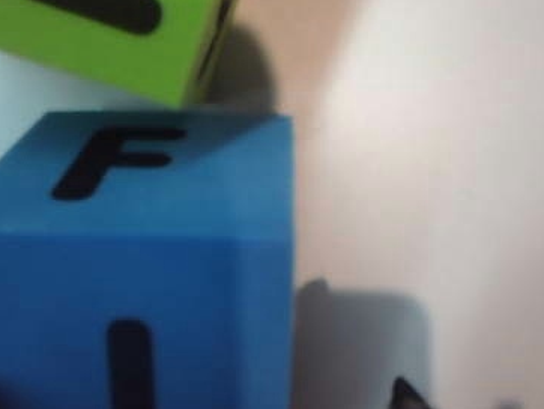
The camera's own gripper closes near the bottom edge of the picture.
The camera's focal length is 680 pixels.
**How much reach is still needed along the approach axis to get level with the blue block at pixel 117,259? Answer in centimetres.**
1.2 centimetres

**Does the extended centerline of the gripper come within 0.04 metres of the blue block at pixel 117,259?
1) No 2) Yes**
2)

